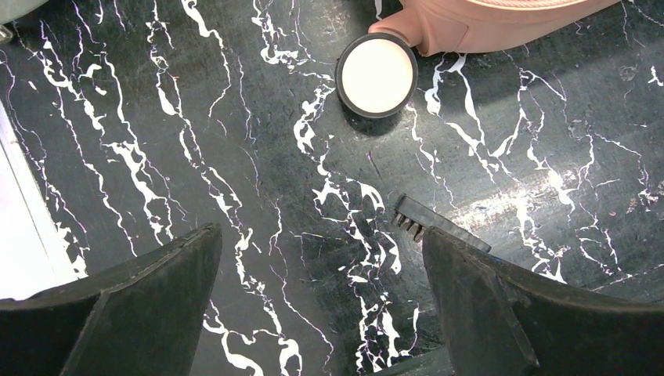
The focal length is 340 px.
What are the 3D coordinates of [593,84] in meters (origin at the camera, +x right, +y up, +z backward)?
(0.203, 0.081, -0.252)

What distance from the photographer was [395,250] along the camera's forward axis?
275 mm

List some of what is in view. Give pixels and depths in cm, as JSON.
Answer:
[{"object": "suitcase wheel", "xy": [377, 74], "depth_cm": 22.0}]

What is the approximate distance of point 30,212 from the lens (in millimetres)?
315

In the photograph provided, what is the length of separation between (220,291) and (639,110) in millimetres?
360

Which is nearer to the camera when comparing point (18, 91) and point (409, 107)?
point (409, 107)

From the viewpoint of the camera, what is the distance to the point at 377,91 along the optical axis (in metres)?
0.223

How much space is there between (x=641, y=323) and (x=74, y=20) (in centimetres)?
41.0

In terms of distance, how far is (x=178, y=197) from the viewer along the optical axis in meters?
0.296

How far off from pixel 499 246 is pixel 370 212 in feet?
0.342

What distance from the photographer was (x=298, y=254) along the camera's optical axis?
0.285 metres

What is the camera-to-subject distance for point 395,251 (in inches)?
10.81

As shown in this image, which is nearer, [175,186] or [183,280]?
[183,280]

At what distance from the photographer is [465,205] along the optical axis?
0.875 feet

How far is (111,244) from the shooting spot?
305 millimetres

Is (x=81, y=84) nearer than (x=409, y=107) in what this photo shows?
No

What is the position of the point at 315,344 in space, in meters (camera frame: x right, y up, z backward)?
(-0.008, -0.130, -0.286)
